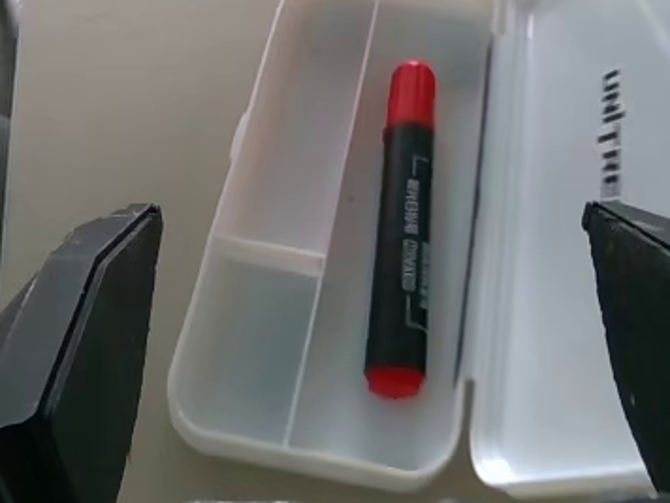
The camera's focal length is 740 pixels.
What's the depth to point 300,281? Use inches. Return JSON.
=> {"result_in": 9.6}
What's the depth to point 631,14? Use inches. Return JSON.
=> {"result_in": 8.8}
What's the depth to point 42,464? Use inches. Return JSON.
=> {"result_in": 3.1}
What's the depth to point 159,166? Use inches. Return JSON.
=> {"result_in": 10.5}
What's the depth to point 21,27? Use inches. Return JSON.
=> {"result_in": 11.5}
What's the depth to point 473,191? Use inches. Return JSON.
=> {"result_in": 10.3}
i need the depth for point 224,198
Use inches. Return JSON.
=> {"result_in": 10.0}
